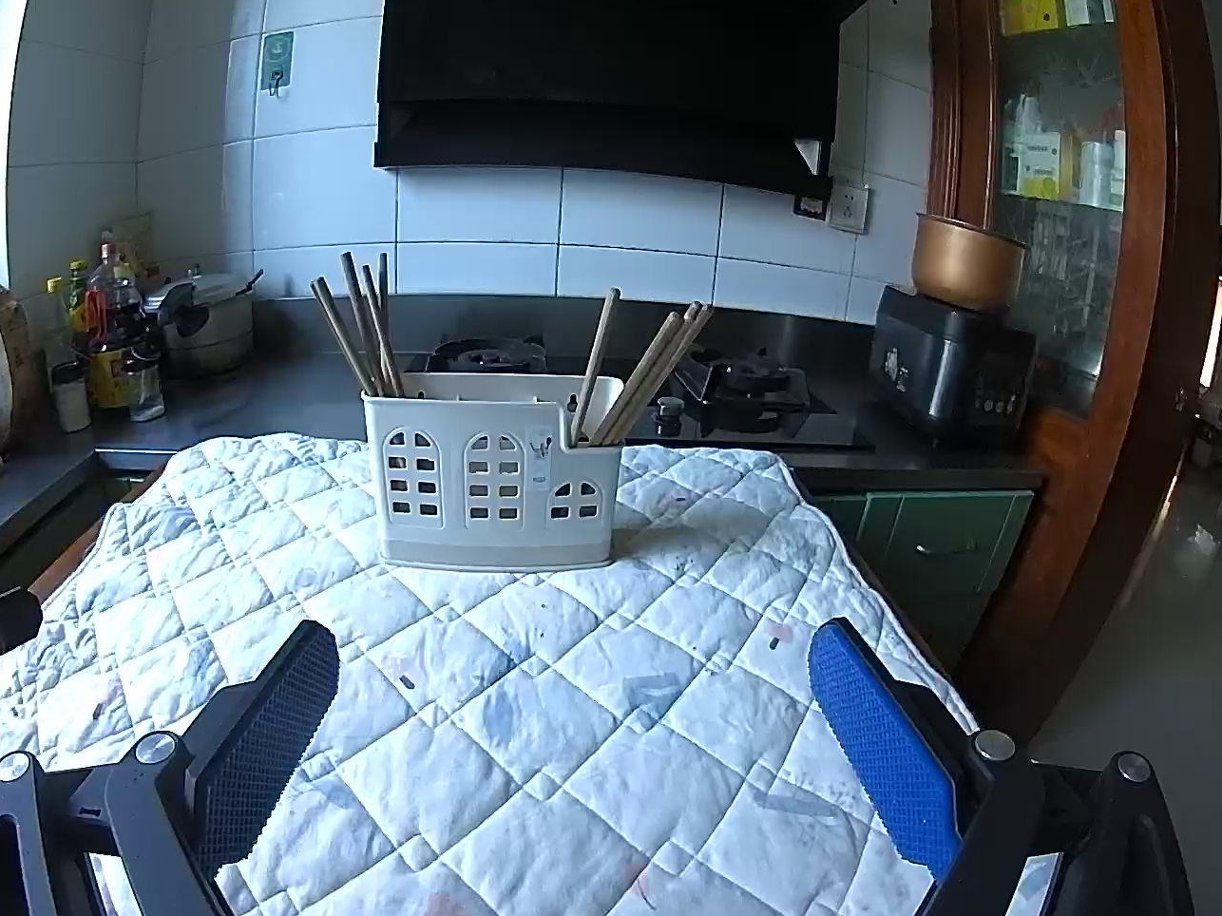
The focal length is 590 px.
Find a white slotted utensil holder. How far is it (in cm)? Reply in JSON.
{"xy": [478, 472], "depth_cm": 42.9}
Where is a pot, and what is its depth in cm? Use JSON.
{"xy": [964, 267], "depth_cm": 77.2}
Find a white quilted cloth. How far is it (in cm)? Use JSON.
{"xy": [579, 807], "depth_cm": 26.9}
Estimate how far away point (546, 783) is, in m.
0.283
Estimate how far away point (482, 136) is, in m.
0.963
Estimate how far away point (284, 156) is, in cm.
99.3
